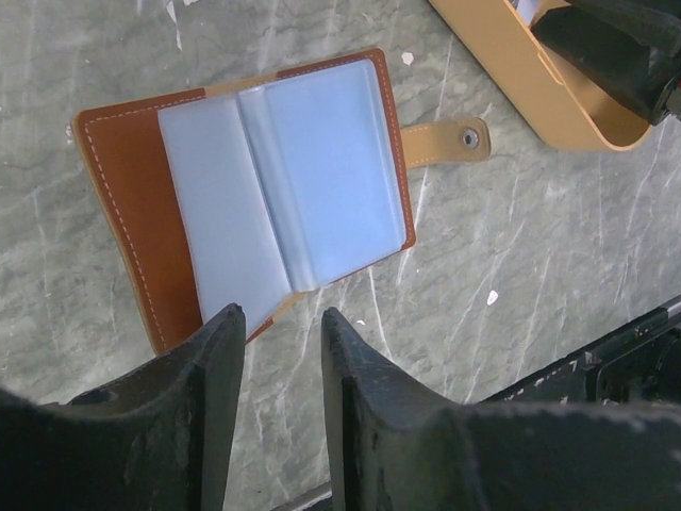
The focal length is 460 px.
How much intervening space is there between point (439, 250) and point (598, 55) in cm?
13.3

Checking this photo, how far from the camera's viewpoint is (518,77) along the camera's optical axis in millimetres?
253

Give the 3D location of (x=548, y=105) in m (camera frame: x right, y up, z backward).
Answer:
(0.113, 0.082, -0.260)

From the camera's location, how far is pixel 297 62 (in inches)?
8.25

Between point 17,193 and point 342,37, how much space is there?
0.157 metres

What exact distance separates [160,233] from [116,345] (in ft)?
0.282

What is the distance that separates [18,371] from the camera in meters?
0.170

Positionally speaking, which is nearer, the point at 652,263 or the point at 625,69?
the point at 625,69

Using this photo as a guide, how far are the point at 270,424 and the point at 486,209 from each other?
18.1 cm

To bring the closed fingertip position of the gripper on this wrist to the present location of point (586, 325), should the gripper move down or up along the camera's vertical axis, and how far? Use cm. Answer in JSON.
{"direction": "down", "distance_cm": 3.6}

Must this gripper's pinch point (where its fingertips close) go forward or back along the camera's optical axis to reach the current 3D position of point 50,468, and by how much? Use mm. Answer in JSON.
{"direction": "back", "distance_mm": 110}

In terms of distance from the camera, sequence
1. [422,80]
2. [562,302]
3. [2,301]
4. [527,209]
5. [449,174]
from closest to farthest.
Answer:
[2,301] → [422,80] → [449,174] → [527,209] → [562,302]

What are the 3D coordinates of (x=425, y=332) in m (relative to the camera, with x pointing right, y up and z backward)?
(0.051, -0.047, -0.284)

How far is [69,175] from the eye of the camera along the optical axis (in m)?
0.168

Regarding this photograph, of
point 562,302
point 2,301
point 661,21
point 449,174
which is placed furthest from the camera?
point 562,302

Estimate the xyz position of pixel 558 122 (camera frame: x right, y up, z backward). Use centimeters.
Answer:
(12.3, 7.5, -27.2)

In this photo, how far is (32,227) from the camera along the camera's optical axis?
165mm

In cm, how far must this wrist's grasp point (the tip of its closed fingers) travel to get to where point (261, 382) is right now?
9.6

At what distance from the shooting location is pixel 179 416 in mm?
68

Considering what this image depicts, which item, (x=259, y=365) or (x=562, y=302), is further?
(x=562, y=302)

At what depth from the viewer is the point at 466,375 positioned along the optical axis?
1.019 ft

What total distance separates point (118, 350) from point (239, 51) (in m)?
0.139

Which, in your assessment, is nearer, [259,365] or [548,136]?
[259,365]

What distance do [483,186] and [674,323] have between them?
277 millimetres

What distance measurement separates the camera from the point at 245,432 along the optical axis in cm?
23.0

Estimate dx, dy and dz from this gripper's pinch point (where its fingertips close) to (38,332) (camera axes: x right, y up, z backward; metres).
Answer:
(-0.101, -0.012, -0.024)

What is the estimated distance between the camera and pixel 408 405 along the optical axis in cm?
7.3
